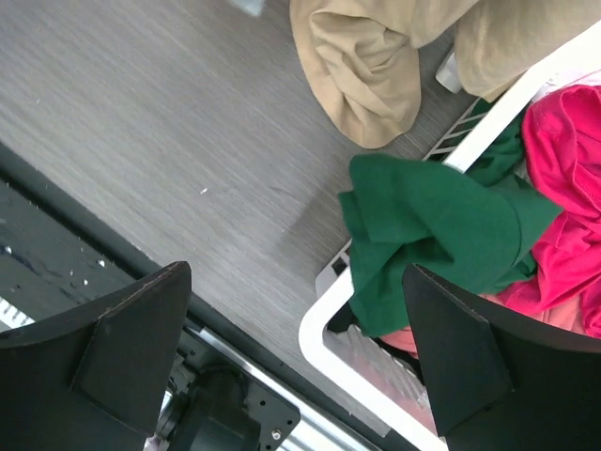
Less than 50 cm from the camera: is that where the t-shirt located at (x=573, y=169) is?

Yes.

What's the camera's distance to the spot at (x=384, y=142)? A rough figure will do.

39 cm.

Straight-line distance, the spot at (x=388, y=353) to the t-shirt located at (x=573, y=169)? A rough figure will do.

25 cm.

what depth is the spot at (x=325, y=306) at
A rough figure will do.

27 cm.

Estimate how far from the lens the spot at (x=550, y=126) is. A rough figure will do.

25 cm.

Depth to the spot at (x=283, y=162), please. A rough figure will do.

40 cm.

